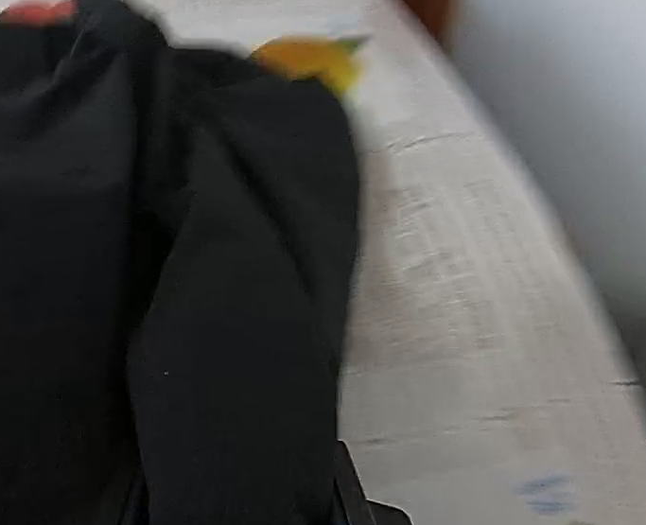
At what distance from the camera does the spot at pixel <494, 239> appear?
The depth is 0.201 metres.
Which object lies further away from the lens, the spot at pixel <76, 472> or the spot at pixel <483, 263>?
The spot at pixel <483, 263> sits farther back.
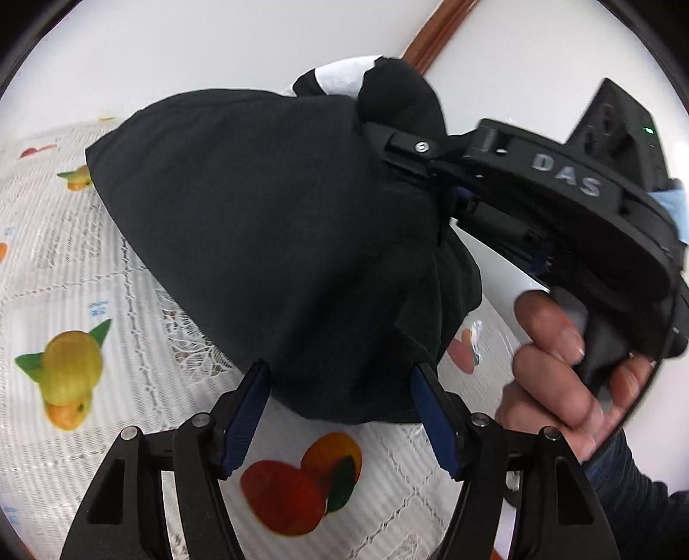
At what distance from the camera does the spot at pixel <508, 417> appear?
The depth is 0.098 metres.
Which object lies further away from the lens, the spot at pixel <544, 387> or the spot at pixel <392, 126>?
The spot at pixel <392, 126> sits farther back.
